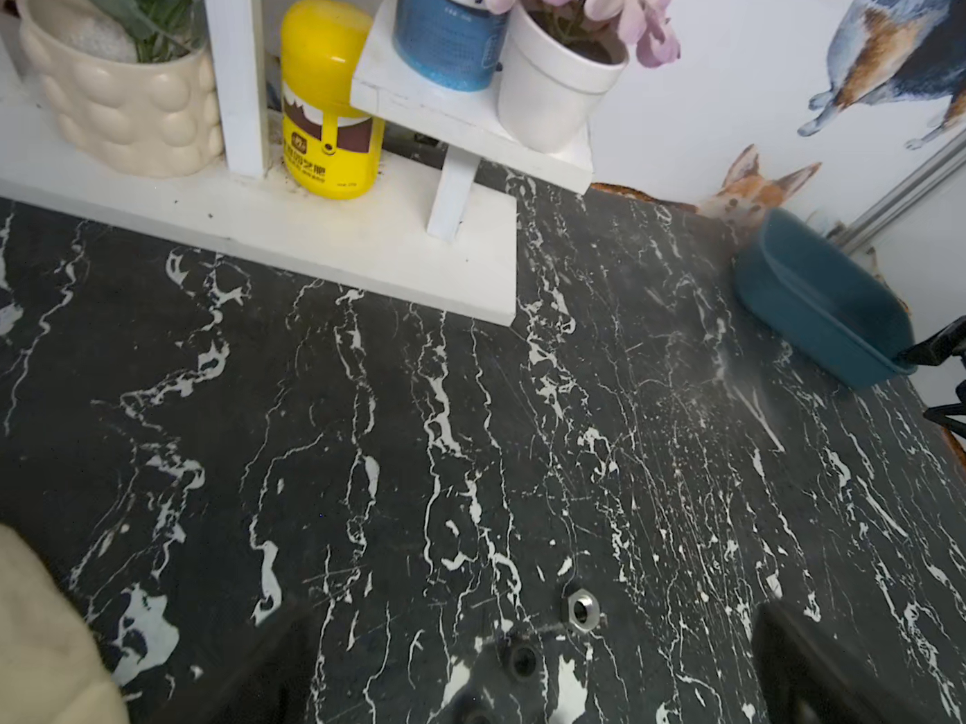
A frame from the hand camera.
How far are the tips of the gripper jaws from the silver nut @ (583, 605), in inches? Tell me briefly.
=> The fingertips are 9.9 inches from the silver nut @ (583, 605).
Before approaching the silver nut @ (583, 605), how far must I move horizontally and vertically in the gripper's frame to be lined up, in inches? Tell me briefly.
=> The gripper should go 1.2 inches right and 7.8 inches down.
